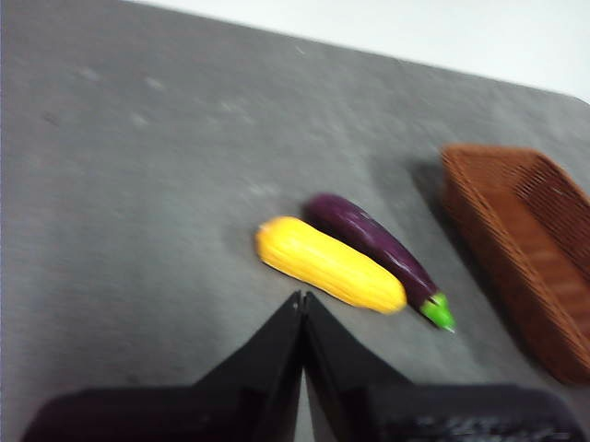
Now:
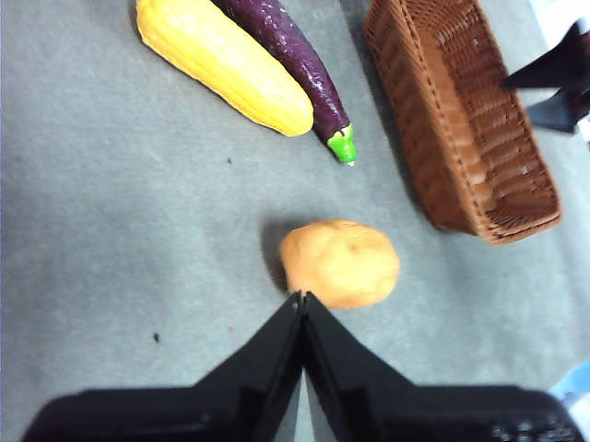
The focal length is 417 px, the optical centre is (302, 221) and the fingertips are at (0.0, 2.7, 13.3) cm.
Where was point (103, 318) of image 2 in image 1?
out of view
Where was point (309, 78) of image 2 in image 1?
[394, 262]
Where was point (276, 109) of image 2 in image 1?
[368, 293]
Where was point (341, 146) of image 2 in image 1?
[436, 314]
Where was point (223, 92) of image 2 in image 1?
[325, 287]
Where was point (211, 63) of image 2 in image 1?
[313, 268]
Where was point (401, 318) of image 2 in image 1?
out of view
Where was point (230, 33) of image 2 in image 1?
[325, 245]
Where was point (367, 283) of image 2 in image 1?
out of view
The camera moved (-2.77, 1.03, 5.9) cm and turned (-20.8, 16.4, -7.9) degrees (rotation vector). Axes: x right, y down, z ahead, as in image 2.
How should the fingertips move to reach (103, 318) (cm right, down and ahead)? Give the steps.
In image 1: out of view, so can't triangulate
Estimated depth ≈ 20.4 cm
Right of the camera = (x − centre x) × depth / focal length = (103 − 302) × 20.4 / 417 = -9.7 cm
Down from the camera = (y − centre y) × depth / focal length = (318 − 221) × 20.4 / 417 = 4.7 cm
From the fingertips = (right, down, depth) − fingertips = (-9.7, 4.7, 20.4) − (0.0, 2.7, 13.3) = (-9.7, 2.0, 7.1) cm
Between the fingers? no
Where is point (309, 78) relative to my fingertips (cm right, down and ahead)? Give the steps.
In image 1: (394, 262)
Lens distortion: small
Corrected for the turn = (394, 262) rotated by (20.8, -16.4, 7.9) degrees = (277, 112)
Parallax in y = 112 − 78 = 34 px
Pixels from centre = 112 − 221 = -109 px
Depth = (focal length × move down − pixels from centre × move ahead) / parallax = (417 × 1.03 − (-109) × 5.9) / 34 = (429.51 − (-643.1)) / 34 = 1072.61 / 34 = 31.5 cm
Right of the camera = (x − centre x) × depth / focal length = (309 − 302) × 31.5 / 417 = 0.5 cm
Down from the camera = (y − centre y) × depth / focal length = (78 − 221) × 31.5 / 417 = -10.8 cm
From the fingertips = (right, down, depth) − fingertips = (0.5, -10.8, 31.5) − (0.0, 2.7, 13.3) = (0.5, -13.5, 18.2) cm
Between the fingers? no
